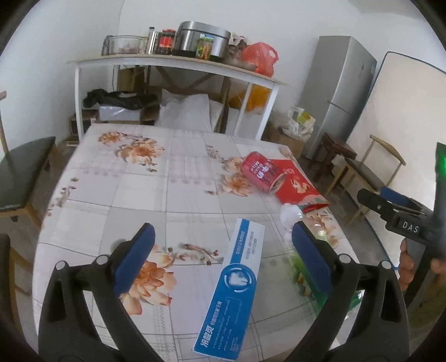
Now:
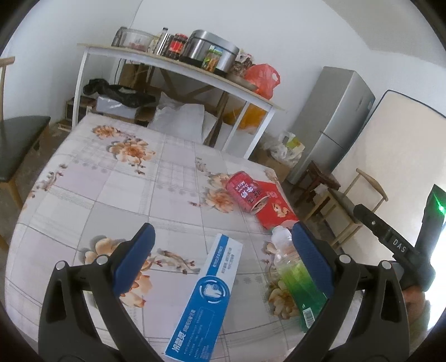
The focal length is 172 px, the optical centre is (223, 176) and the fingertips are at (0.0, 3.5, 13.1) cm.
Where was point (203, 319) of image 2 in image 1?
[231, 309]
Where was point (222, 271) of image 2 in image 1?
[246, 256]
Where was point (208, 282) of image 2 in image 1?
[232, 271]
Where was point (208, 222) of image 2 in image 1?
[227, 208]
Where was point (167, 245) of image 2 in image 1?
[187, 238]
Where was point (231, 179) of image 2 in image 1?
[245, 161]
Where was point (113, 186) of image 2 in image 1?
[126, 189]
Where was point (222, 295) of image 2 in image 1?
[249, 282]
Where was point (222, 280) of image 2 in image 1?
[247, 266]
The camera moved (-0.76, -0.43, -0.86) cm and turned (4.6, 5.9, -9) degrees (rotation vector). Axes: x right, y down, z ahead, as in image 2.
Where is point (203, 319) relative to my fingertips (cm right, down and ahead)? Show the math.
Same point in image 1: (231, 309)
Lens distortion: too large to triangulate
Depth ≈ 13.4 cm
Right of the camera ≈ -2.1 cm
Down from the camera ≈ 15.1 cm
Offset = (right, down, depth) − fingertips = (-2.1, 15.1, 13.4) − (0.0, 3.5, 13.1) = (-2.1, 11.6, 0.3) cm
If I closed now, would that point be between the fingertips? no
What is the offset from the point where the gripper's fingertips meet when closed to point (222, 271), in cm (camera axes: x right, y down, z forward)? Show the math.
Same point in image 1: (246, 256)
Lens distortion: too large to triangulate
Depth ≈ 20.1 cm
Right of the camera ≈ -0.1 cm
Down from the camera ≈ 12.4 cm
Offset = (right, down, depth) − fingertips = (-0.1, 12.4, 20.1) − (0.0, 3.5, 13.1) = (-0.1, 8.9, 7.0) cm
If I closed now, would that point be between the fingertips? no
